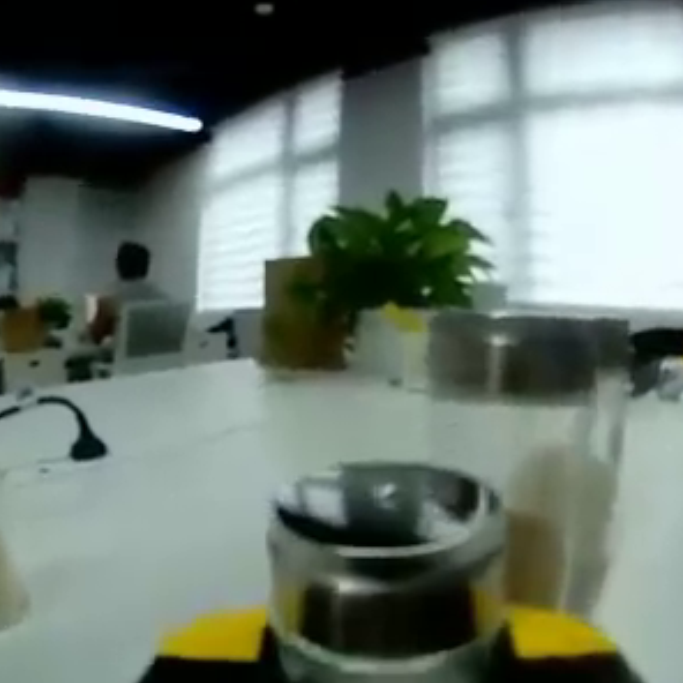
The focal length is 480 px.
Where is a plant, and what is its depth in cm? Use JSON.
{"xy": [409, 254], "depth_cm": 88.6}
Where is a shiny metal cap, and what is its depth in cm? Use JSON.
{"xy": [384, 550], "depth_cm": 7.0}
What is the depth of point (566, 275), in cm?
224.4
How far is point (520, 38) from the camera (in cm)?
211.1
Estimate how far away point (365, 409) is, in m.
0.61
